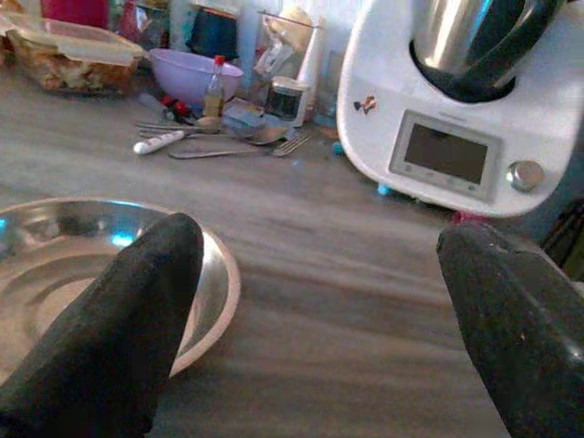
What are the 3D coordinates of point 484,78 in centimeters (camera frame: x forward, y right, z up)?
(43.0, 22.5, 15.7)

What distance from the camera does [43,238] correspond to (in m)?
0.208

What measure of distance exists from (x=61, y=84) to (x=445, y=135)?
0.472 metres

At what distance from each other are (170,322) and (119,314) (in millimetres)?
19

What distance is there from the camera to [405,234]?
1.207 ft

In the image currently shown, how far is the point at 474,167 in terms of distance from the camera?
0.424 meters

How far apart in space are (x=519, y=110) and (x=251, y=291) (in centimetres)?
40.8

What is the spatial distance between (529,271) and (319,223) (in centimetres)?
27.2

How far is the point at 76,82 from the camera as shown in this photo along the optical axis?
46.2 centimetres

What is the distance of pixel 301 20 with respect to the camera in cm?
60.2

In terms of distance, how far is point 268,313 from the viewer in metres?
0.221

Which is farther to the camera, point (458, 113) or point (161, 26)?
point (161, 26)

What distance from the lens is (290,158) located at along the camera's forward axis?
1.559 feet

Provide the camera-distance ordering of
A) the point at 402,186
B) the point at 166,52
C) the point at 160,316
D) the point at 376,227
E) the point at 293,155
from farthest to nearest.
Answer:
the point at 166,52, the point at 293,155, the point at 402,186, the point at 376,227, the point at 160,316

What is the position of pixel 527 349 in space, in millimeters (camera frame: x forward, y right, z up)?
(64, 41, -24)

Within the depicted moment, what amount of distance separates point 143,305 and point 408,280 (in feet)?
0.847

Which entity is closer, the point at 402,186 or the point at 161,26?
the point at 402,186

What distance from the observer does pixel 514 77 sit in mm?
458

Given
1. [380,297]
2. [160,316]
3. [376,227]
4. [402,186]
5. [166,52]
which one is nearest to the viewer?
[160,316]

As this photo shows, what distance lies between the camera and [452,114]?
17.54 inches

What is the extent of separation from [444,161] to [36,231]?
15.54 inches

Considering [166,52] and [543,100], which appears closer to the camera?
[543,100]

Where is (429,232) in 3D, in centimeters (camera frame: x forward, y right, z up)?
(38.8, 14.5, -1.9)
